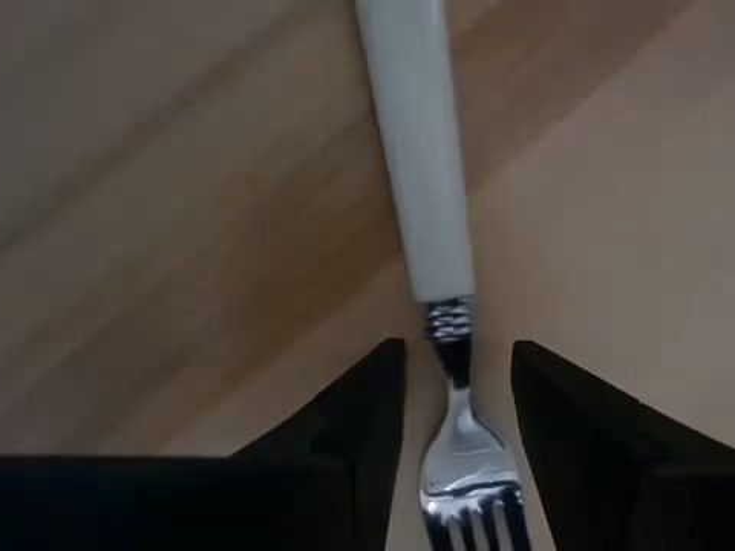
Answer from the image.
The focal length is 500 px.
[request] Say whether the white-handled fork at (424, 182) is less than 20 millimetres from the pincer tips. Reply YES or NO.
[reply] NO.
